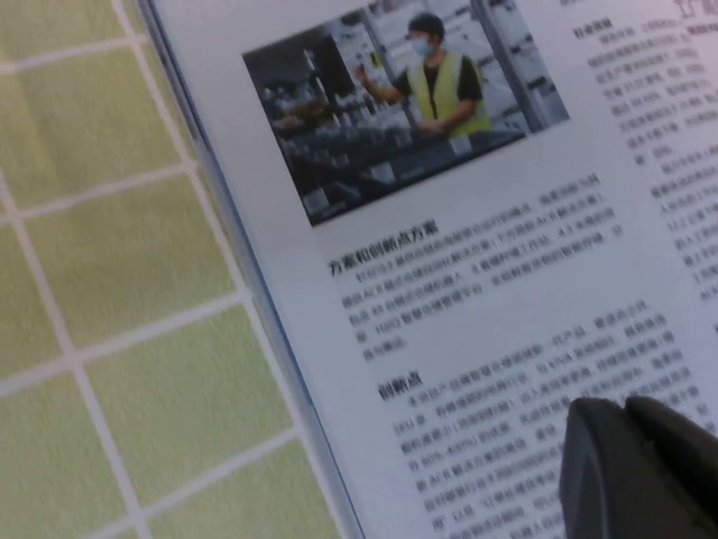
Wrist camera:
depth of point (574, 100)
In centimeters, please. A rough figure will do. It's roughly 30 cm from the lens.
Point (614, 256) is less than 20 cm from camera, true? no
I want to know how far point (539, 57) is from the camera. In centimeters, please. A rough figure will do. The depth is 30 cm.
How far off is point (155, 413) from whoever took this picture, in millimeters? 207 mm.
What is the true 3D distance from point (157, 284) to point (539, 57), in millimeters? I'd say 191 mm.
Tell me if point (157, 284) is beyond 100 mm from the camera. yes
